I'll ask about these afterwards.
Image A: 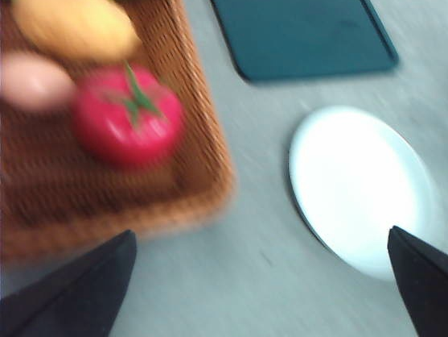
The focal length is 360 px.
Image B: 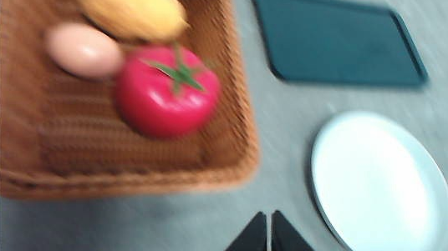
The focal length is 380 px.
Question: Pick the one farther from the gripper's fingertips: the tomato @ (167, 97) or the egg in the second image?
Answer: the egg

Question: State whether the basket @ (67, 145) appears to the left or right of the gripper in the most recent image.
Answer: left

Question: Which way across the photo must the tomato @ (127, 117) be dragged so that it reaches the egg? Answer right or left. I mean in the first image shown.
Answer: left

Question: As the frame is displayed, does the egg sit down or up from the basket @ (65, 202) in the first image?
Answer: up

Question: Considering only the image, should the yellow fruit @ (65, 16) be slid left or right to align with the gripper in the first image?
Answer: right

